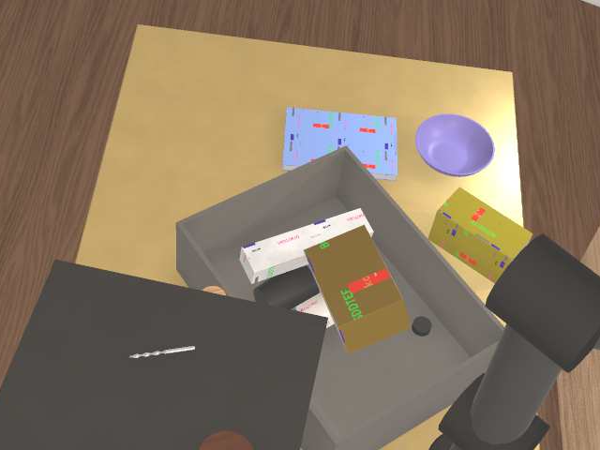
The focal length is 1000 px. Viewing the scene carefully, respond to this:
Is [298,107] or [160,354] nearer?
[160,354]

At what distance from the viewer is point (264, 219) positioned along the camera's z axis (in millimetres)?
1559

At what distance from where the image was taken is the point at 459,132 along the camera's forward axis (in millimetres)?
1737

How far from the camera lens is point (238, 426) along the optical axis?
0.968 metres

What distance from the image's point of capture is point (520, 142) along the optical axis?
2.871 metres

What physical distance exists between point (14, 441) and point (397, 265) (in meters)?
0.757

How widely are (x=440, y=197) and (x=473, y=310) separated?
11.78 inches

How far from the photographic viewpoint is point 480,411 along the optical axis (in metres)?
1.160

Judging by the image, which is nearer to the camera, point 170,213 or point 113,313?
point 113,313

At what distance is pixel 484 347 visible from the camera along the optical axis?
56.42 inches

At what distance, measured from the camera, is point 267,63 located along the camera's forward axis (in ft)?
5.955

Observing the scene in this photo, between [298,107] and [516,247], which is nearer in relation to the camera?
[516,247]

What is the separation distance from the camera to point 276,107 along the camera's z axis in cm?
175.2

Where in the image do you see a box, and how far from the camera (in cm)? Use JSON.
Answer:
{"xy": [357, 289], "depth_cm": 134.5}

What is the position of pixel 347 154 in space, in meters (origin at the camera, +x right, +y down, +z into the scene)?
(0.073, -0.109, 1.546)

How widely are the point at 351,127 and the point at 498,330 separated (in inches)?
19.53

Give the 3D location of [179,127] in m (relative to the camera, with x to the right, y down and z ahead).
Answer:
(-0.204, -0.166, 1.703)

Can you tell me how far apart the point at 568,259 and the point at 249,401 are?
33.8cm

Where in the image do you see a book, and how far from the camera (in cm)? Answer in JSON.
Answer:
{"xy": [337, 132], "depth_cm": 170.9}
